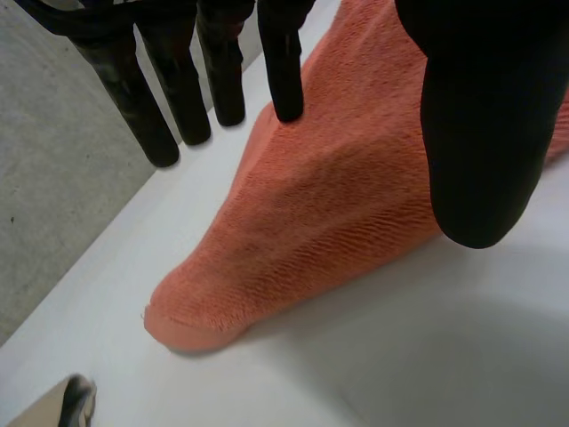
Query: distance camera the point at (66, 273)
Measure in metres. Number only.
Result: 0.514
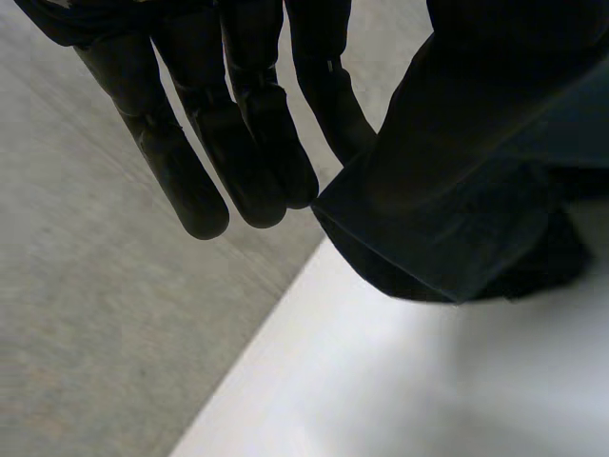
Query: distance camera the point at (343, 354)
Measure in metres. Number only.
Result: 0.361
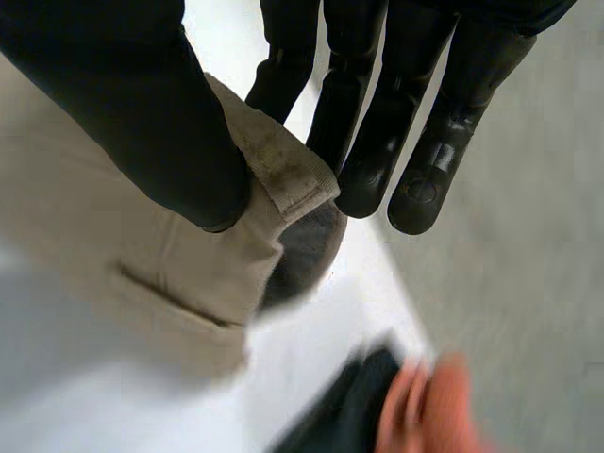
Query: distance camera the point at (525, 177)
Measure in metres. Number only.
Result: 0.556
